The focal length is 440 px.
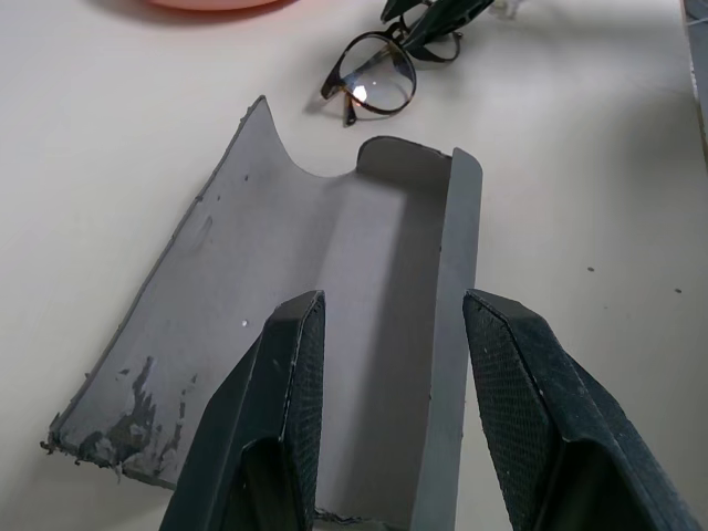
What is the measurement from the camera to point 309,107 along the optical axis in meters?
0.26

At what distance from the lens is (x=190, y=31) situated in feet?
1.00

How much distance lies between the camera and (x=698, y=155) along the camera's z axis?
0.784 ft

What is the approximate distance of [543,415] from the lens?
0.06 m

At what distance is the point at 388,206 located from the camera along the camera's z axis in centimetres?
21.1

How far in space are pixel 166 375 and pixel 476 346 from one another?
0.304 feet

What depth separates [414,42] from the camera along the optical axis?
0.28 meters

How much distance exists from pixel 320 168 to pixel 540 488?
18.9 cm

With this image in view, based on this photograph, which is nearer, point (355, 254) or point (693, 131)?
point (355, 254)

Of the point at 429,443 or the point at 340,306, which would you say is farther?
the point at 340,306

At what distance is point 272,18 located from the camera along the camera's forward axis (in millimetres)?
315

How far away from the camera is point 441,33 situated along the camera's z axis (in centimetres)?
27.9

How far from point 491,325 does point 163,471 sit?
0.10 m

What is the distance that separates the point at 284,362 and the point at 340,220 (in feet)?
0.46

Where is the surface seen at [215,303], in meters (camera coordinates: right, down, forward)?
(-0.052, 0.014, 0.164)

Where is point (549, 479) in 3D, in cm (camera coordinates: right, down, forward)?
(2.8, 3.1, 6.2)

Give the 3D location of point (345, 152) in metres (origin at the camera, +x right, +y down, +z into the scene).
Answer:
(-0.004, -0.062, 0.235)

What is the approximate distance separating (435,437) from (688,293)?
0.489 ft

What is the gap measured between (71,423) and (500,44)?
0.32 metres

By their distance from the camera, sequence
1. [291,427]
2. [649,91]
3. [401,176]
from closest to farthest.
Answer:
[291,427] → [401,176] → [649,91]

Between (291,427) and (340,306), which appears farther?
(340,306)

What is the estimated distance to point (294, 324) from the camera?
81 millimetres

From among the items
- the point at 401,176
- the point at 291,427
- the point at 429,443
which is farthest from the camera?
the point at 401,176
